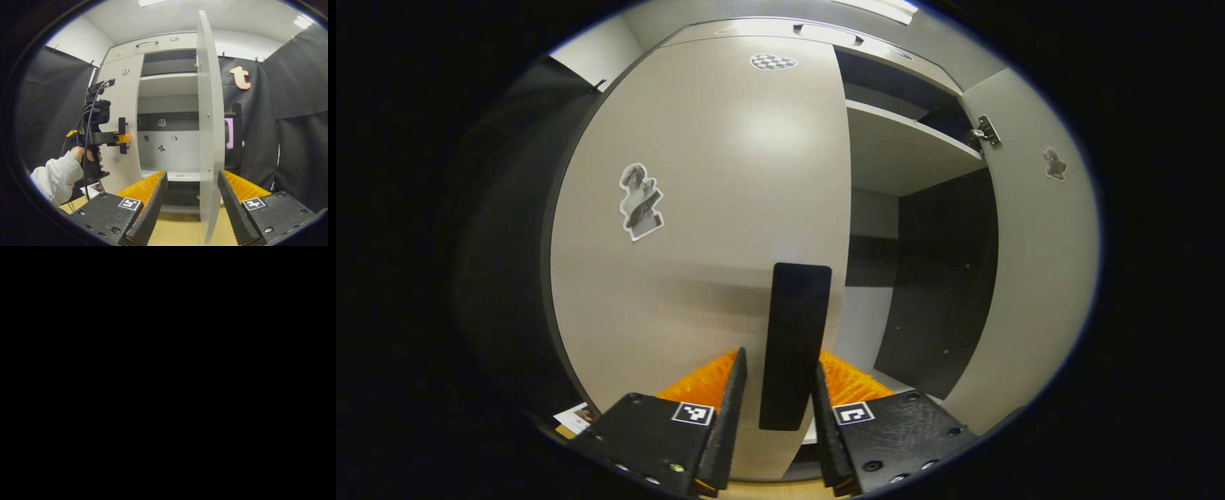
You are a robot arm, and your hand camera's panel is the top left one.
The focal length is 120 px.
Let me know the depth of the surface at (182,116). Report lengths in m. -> 0.689 m
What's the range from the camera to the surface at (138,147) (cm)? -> 76.7 cm
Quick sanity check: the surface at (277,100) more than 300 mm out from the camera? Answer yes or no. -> Yes
